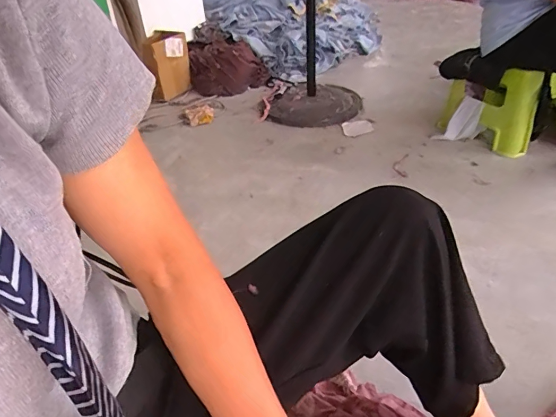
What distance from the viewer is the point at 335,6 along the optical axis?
218.2 centimetres

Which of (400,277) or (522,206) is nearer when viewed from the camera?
(400,277)

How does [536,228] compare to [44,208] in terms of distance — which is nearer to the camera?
[44,208]

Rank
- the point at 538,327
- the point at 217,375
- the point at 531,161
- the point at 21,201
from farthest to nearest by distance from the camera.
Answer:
the point at 531,161 → the point at 538,327 → the point at 217,375 → the point at 21,201

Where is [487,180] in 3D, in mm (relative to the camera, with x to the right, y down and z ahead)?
(613, -83, 1202)

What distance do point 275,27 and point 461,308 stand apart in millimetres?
1880

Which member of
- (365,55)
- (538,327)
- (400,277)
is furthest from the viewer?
(365,55)

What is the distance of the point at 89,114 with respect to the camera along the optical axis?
8.82 inches

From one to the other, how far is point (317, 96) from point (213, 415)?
57.24 inches

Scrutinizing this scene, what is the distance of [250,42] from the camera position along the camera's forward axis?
195.8 centimetres

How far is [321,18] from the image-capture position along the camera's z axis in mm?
2169

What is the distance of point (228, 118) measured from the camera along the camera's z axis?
63.77 inches

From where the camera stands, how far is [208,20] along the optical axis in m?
2.05

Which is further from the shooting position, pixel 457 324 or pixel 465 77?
pixel 465 77

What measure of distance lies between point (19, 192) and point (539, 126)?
4.648 ft

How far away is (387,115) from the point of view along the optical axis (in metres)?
1.56

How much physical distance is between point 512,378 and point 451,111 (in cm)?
94.8

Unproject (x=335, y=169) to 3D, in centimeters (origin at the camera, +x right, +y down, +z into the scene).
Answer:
(17.7, -12.0, 126.7)

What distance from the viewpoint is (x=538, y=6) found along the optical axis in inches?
41.15

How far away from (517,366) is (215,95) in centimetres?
146.7

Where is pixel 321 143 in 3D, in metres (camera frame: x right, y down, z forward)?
(0.150, -0.223, 1.408)

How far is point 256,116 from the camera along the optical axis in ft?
5.25

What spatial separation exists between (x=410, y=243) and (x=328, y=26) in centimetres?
198.9
